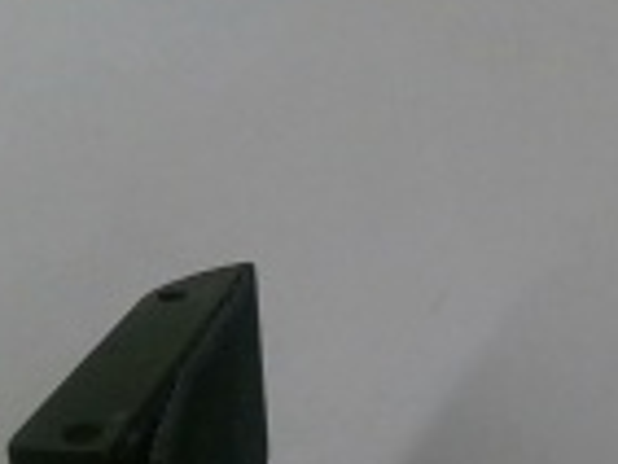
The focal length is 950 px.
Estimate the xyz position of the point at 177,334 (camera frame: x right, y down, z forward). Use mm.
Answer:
(-11, 9, 87)

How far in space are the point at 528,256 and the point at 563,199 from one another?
0.051 feet

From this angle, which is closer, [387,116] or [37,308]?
[37,308]

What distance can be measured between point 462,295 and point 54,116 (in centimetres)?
8.4

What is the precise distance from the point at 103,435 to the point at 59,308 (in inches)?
3.87

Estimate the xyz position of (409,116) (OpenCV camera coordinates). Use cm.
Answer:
(2.0, -2.3, 19.0)

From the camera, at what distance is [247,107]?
0.19 meters

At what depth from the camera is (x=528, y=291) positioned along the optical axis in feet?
0.55

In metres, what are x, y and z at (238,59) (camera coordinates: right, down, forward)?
(-0.013, -0.034, 0.199)

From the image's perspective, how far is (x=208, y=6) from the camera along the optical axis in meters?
0.21

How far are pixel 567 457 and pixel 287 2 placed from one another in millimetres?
113

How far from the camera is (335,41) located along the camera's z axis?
202mm

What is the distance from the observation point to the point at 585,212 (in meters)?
0.18

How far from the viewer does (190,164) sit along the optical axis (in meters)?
0.18

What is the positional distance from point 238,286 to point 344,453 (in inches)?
2.40

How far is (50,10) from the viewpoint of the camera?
20.7cm

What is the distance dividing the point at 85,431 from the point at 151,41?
139 mm

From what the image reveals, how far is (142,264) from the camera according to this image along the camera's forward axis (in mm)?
171

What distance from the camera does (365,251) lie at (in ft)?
0.56
